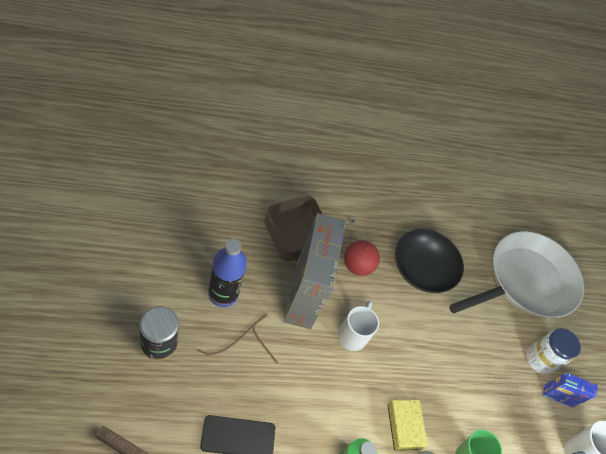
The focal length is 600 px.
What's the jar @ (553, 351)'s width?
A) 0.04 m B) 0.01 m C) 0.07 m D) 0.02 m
C
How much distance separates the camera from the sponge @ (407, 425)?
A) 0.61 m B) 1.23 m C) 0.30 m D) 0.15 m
B
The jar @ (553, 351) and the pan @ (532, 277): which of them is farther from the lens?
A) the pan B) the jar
A
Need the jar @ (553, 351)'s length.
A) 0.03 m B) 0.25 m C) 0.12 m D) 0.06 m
C
